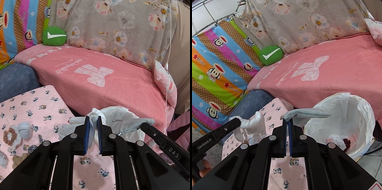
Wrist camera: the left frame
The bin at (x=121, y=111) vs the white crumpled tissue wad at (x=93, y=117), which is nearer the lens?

Closer: the white crumpled tissue wad

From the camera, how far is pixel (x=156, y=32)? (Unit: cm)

Roughly 57.8 centimeters from the viewpoint.

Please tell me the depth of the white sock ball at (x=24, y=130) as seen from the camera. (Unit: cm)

Estimated at 22.0 centimeters.

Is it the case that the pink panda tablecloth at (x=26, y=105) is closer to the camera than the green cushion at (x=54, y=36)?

Yes.

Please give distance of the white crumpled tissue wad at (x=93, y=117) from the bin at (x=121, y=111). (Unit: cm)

approx 34.1 centimeters

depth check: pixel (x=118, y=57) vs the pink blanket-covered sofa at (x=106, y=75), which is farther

Farther: pixel (x=118, y=57)

